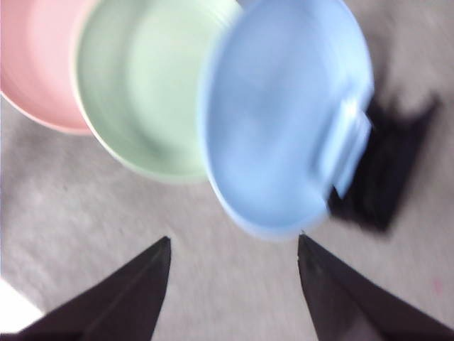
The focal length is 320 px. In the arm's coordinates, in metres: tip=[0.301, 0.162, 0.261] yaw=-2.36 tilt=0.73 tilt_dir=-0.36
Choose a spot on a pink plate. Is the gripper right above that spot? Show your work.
Pink plate: pixel (38, 28)
Going straight down, the gripper lands at: (308, 257)
Gap right in the image ~ -0.270 m
Gap up in the image ~ 0.245 m
Image right, in the arm's axes = (cos(yaw), sin(yaw)) = (cos(-2.36), sin(-2.36)) = (-0.710, -0.704)
Image up, in the arm's axes = (-sin(yaw), cos(yaw)) = (0.704, -0.710)
Move = gap right * image right + gap up * image up = -0.270 * (-0.710, -0.704) + 0.245 * (0.704, -0.710) = (0.364, 0.016) m
New position = tip + move = (0.301, 0.162) + (0.364, 0.016) = (0.665, 0.178) m
Distance to move = sqrt(0.364**2 + 0.016**2) = 0.364 m
Lined up (within 0.02 m)? 0.364 >= 0.02, so no
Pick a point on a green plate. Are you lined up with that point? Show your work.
Green plate: pixel (142, 49)
Going straight down, the gripper lands at: (308, 257)
Gap right in the image ~ -0.136 m
Gap up in the image ~ 0.195 m
Image right, in the arm's axes = (cos(yaw), sin(yaw)) = (cos(-2.36), sin(-2.36)) = (-0.710, -0.704)
Image up, in the arm's axes = (-sin(yaw), cos(yaw)) = (0.704, -0.710)
Move = gap right * image right + gap up * image up = -0.136 * (-0.710, -0.704) + 0.195 * (0.704, -0.710) = (0.234, -0.043) m
New position = tip + move = (0.301, 0.162) + (0.234, -0.043) = (0.535, 0.119) m
Distance to move = sqrt(0.234**2 + (-0.043)**2) = 0.238 m
Lined up (within 0.02 m)? 0.238 >= 0.02, so no
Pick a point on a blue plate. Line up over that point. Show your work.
Blue plate: pixel (287, 89)
Going straight down, the gripper lands at: (308, 257)
Gap right in the image ~ 0.001 m
Gap up in the image ~ 0.140 m
Image right, in the arm's axes = (cos(yaw), sin(yaw)) = (cos(-2.36), sin(-2.36)) = (-0.710, -0.704)
Image up, in the arm's axes = (-sin(yaw), cos(yaw)) = (0.704, -0.710)
Move = gap right * image right + gap up * image up = 0.001 * (-0.710, -0.704) + 0.140 * (0.704, -0.710) = (0.098, -0.100) m
New position = tip + move = (0.301, 0.162) + (0.098, -0.100) = (0.399, 0.062) m
Distance to move = sqrt(0.098**2 + (-0.100)**2) = 0.140 m
Lined up to begin with (within 0.02 m)? 0.140 >= 0.02, so no
